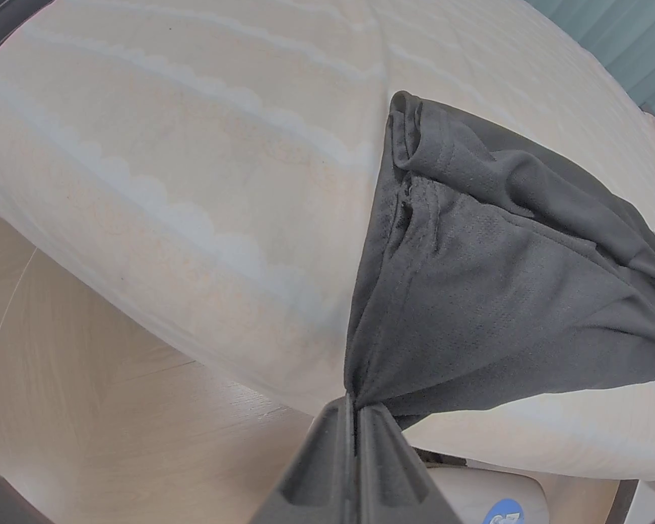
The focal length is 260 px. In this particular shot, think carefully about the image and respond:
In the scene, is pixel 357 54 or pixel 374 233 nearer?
pixel 374 233

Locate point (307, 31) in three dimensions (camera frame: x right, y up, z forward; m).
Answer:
(-0.021, 0.196, 0.180)

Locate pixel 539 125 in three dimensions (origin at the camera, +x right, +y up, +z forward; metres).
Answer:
(0.220, 0.148, 0.204)

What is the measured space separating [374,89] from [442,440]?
0.23 meters

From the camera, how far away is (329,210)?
0.13 m

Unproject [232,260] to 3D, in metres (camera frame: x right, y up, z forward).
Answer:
(-0.043, 0.001, 0.115)

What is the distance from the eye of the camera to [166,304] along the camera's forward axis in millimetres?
120

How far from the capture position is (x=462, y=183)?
0.404ft

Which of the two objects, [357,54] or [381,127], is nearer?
[381,127]

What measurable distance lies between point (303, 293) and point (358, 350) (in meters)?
0.03

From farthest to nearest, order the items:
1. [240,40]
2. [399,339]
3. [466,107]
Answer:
[466,107], [240,40], [399,339]

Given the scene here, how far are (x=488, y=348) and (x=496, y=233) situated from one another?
5.8 centimetres

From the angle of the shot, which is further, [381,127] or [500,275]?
[381,127]

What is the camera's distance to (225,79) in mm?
145

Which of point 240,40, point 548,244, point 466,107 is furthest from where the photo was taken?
point 466,107

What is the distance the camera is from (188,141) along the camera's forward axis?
0.13 m

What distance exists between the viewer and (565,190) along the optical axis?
0.468 ft

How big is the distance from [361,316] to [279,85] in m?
0.15

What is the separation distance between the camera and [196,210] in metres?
0.12

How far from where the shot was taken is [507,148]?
0.501ft

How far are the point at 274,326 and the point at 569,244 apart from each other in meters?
0.19

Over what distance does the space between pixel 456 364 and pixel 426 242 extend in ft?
0.19

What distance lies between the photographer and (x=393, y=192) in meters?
0.12
